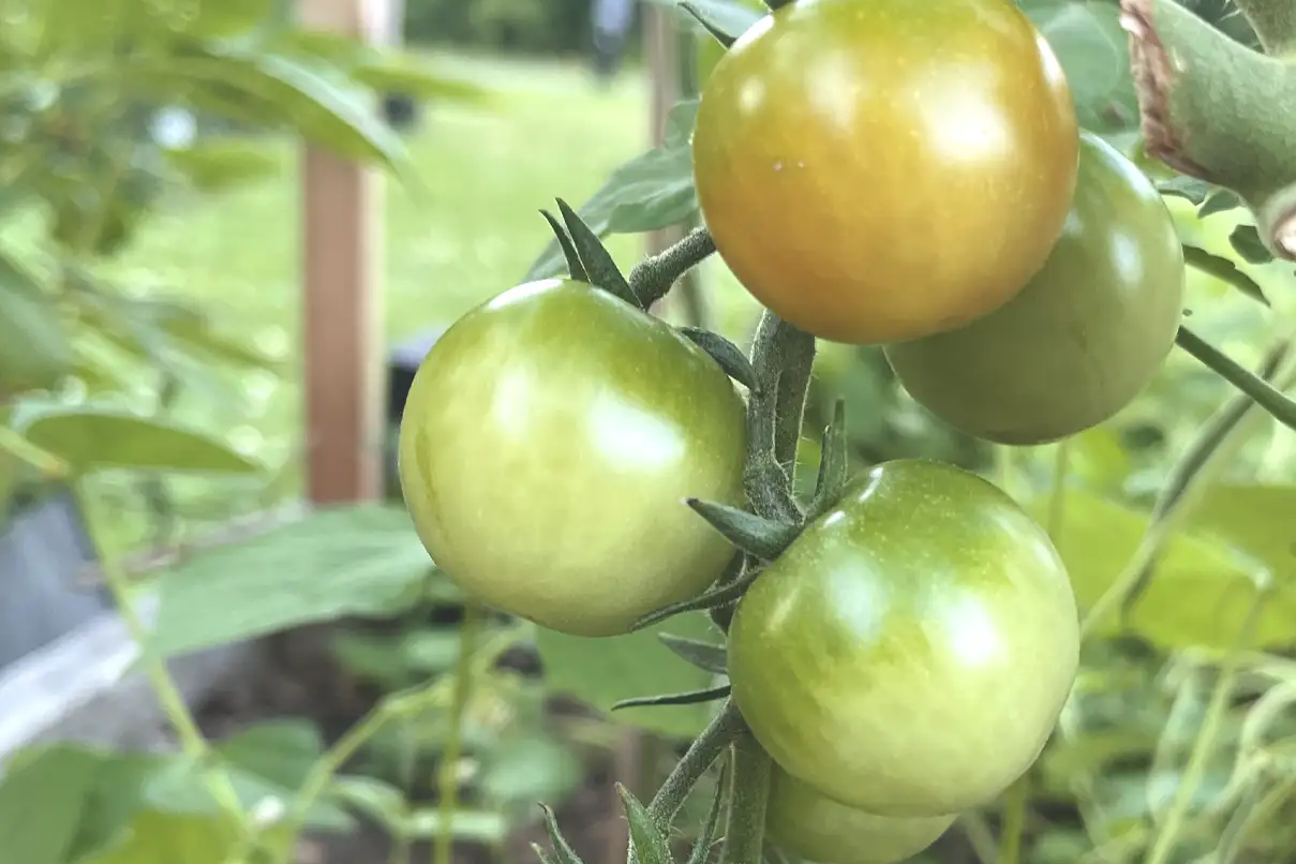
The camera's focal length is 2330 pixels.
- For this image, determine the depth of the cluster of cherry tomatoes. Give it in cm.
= 18.9
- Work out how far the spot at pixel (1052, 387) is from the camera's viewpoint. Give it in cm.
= 21.6
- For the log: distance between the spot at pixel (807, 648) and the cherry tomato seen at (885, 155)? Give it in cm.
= 4.0
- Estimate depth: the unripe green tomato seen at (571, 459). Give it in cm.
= 19.2
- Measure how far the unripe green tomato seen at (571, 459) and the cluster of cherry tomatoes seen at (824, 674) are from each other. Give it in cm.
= 2.7
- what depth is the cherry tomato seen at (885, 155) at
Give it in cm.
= 18.1
